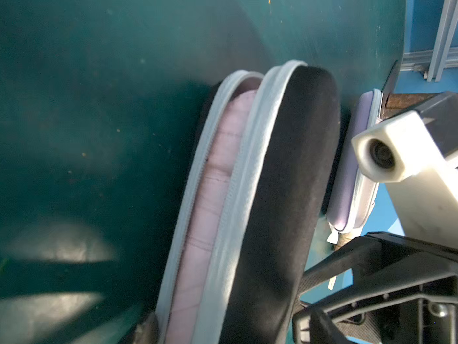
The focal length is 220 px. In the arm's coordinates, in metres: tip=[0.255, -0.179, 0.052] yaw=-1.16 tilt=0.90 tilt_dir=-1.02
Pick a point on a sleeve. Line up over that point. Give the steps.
Sleeve: at (284, 196)
Spot straight below the gripper: (234, 309)
Error right in the picture ≈ 0.010 m
Error up in the picture ≈ 0.049 m
Picture right, in the arm's axes = (cos(yaw), sin(yaw)) = (cos(-1.16), sin(-1.16)) = (0.399, -0.917)
Picture up, in the arm's axes = (-sin(yaw), cos(yaw)) = (0.917, 0.399)
Move = error right * picture right + error up * picture up = 0.010 * (0.399, -0.917) + 0.049 * (0.917, 0.399) = (0.049, 0.010) m
Goal = tip + move = (0.255, -0.179) + (0.049, 0.010) = (0.304, -0.169) m
Distance to move = sqrt(0.049^2 + 0.010^2) = 0.050 m
Lined up to begin with (within 0.02 m)? 0.050 >= 0.02, so no
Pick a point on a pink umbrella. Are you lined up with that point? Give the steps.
Pink umbrella: at (215, 186)
Spot straight below the gripper: (234, 309)
Error right in the picture ≈ 0.004 m
Error up in the picture ≈ 0.049 m
Picture right, in the arm's axes = (cos(yaw), sin(yaw)) = (cos(-1.16), sin(-1.16)) = (0.399, -0.917)
Picture up, in the arm's axes = (-sin(yaw), cos(yaw)) = (0.917, 0.399)
Move = error right * picture right + error up * picture up = 0.004 * (0.399, -0.917) + 0.049 * (0.917, 0.399) = (0.047, 0.016) m
Goal = tip + move = (0.255, -0.179) + (0.047, 0.016) = (0.302, -0.163) m
Distance to move = sqrt(0.047^2 + 0.016^2) = 0.050 m
Lined up (within 0.02 m)? 0.050 >= 0.02, so no
